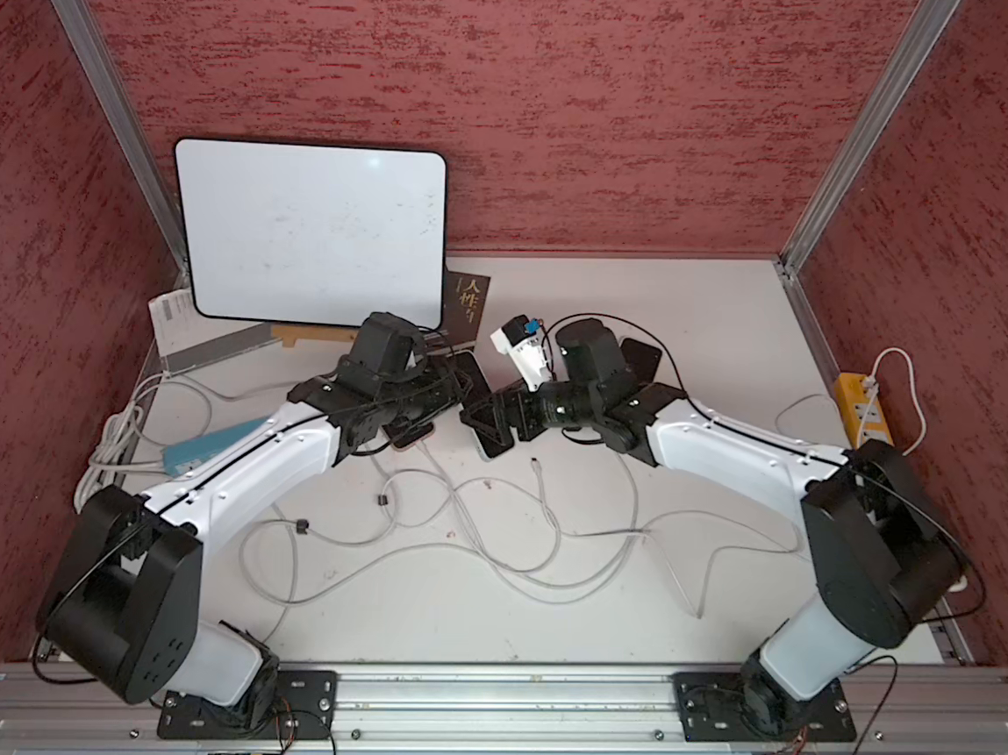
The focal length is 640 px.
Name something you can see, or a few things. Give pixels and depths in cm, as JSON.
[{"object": "dark book chinese title", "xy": [466, 292], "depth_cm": 116.0}, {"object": "aluminium base rail", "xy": [577, 712], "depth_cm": 76.5}, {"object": "wooden board stand", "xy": [289, 335], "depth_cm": 109.1}, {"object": "white board black frame", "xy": [275, 231], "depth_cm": 100.7}, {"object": "grey flat box", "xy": [189, 343], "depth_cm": 108.8}]
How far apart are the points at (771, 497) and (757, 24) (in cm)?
71.0
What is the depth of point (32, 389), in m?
0.831
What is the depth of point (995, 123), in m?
0.811
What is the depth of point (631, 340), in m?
1.107
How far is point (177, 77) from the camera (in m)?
0.986
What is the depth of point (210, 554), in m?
0.469
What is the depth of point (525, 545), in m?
0.882
